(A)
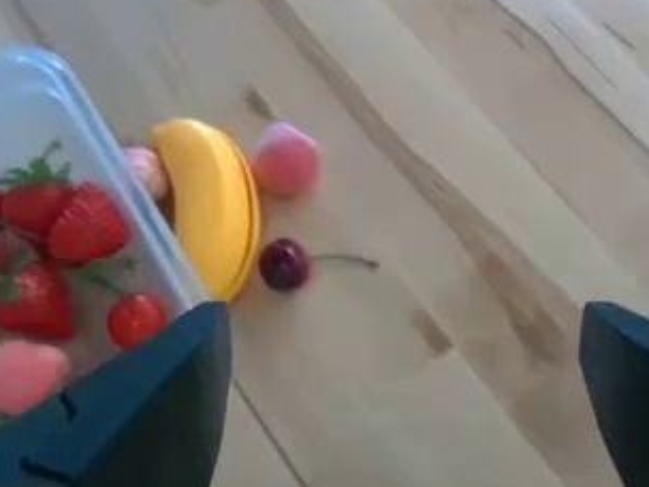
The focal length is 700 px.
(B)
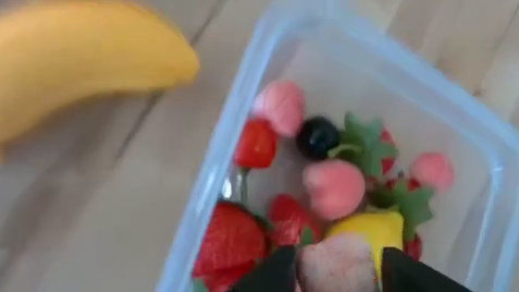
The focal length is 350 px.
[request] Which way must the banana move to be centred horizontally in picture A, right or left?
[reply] Right.
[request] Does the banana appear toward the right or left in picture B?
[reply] Left.
